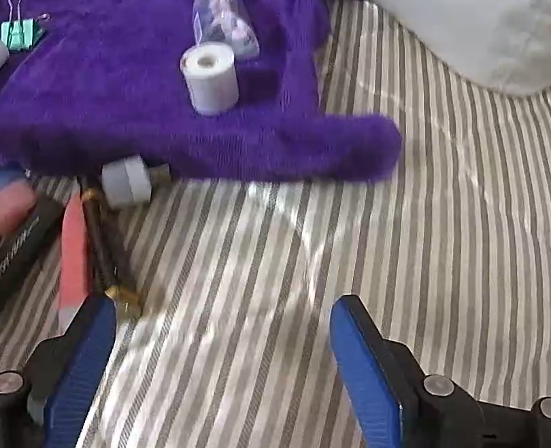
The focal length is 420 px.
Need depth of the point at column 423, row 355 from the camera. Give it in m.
0.169 metres
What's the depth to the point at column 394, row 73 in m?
0.254 metres
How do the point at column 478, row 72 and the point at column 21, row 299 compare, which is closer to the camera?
the point at column 21, row 299
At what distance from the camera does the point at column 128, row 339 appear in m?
0.178 metres
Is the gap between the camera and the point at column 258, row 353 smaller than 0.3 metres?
yes
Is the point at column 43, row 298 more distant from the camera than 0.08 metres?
yes
